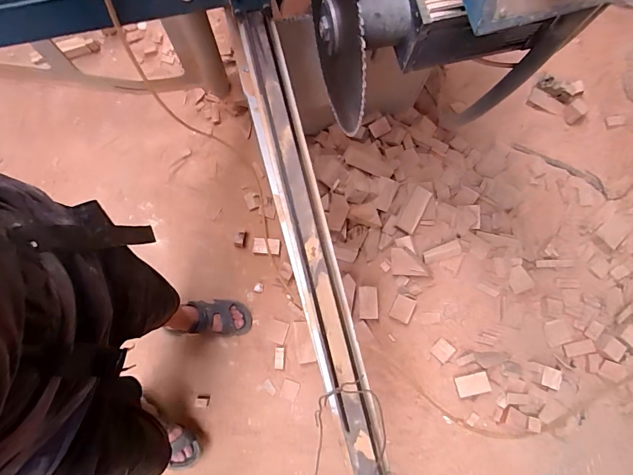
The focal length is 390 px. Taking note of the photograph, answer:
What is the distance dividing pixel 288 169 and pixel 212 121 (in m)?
0.91

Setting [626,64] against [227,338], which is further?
[626,64]

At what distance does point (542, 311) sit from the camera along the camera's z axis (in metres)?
1.22

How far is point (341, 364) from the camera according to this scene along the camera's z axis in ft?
1.83

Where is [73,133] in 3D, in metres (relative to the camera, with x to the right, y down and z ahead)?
(-0.839, -0.361, 1.347)

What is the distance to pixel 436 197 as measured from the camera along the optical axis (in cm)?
124.3

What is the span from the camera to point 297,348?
1.23 m

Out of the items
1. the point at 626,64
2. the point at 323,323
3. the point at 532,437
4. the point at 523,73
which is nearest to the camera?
the point at 323,323

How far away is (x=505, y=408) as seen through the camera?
1.15 metres

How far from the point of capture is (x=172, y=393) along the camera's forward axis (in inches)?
48.04

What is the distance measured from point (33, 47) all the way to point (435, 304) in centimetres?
130.4

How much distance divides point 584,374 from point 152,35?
1.90 m

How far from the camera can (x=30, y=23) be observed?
596 millimetres

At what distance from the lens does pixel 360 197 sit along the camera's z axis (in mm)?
1174

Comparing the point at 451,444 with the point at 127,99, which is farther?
the point at 127,99

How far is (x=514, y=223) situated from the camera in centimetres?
129.7

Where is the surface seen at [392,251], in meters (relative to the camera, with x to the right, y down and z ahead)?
(0.230, 0.043, 1.184)

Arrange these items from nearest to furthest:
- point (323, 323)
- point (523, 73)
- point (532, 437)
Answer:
point (323, 323)
point (523, 73)
point (532, 437)

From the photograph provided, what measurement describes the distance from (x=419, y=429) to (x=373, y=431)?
731 mm

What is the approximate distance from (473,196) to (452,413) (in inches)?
26.68

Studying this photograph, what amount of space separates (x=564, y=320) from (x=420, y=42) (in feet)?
3.44

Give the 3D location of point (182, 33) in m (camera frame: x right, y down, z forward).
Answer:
(-0.333, -0.509, 0.971)
